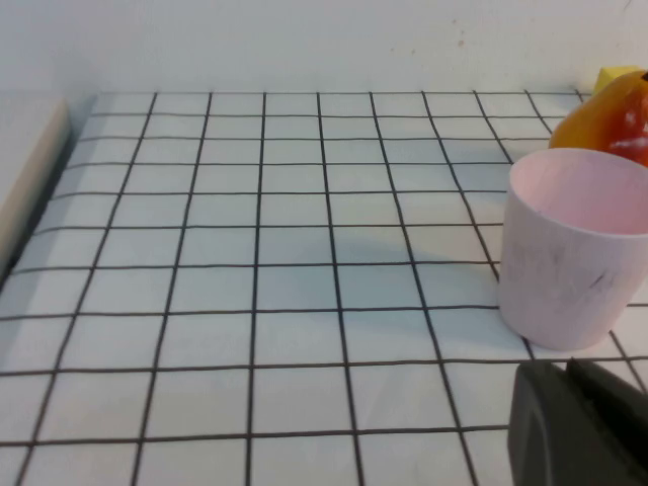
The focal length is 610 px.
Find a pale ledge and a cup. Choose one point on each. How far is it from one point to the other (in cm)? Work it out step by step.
Pale ledge: at (25, 175), depth ≈ 50.6 cm
Cup: at (573, 247), depth ≈ 30.0 cm
Offset across the image ≈ 36.9 cm
Depth offset = 50.6 - 30.0 = 20.6 cm
Distance = sqrt(offset across the image^2 + depth offset^2) = sqrt(36.9^2 + 20.6^2) = 42.3 cm
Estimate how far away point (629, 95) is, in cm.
40.6
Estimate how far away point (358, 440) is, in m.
0.302
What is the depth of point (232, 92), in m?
0.611
